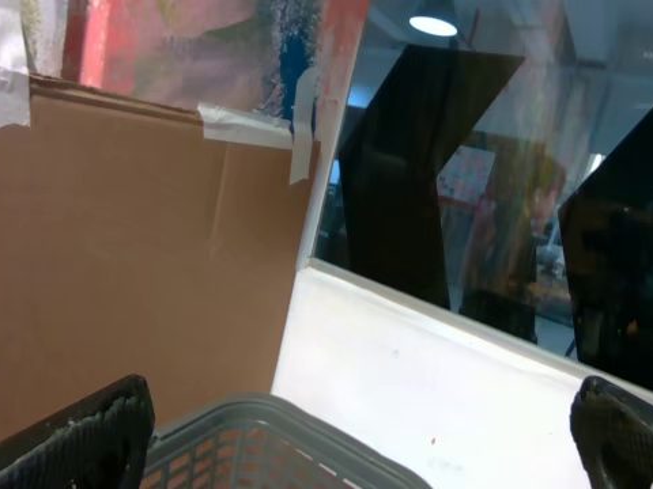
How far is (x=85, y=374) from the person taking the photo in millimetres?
574

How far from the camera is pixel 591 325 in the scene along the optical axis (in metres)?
0.636

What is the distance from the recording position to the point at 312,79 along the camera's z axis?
2.477 ft

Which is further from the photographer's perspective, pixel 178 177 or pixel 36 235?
pixel 178 177

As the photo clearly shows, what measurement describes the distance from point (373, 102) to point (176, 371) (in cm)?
57.9

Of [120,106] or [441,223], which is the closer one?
[120,106]

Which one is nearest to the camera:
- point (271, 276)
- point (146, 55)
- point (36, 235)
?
point (36, 235)

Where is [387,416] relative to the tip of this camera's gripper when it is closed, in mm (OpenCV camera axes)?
(104, 276, 693)

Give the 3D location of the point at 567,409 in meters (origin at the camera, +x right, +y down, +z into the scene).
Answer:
(0.356, 0.244, 0.621)

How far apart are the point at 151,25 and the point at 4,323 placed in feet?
1.184

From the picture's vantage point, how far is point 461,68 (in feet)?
2.394

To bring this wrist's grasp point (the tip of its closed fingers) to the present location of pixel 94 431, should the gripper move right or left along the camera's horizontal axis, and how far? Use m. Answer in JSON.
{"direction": "left", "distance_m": 0.049}

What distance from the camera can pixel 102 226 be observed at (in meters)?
0.534

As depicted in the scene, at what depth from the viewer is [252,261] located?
76.7 cm

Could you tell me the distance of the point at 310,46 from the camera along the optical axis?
0.729 meters

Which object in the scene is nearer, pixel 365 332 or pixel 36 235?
pixel 36 235

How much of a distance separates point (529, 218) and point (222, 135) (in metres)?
0.484

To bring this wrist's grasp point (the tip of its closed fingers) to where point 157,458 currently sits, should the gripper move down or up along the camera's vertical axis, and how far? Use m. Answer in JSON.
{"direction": "down", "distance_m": 0.189}

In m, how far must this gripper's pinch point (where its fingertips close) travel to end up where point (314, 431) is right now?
0.475

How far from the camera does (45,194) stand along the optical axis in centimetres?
47.5

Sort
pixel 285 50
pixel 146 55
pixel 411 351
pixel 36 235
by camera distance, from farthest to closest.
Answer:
pixel 411 351
pixel 285 50
pixel 146 55
pixel 36 235

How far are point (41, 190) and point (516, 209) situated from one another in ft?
2.086

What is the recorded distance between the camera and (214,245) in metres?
0.682

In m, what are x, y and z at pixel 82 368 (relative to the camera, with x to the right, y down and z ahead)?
(-0.301, 0.155, 0.568)

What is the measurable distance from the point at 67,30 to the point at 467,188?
581 millimetres

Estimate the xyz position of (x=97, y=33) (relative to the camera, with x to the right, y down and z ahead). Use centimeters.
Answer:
(-23.6, -21.9, 47.3)

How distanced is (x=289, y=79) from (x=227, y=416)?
505mm
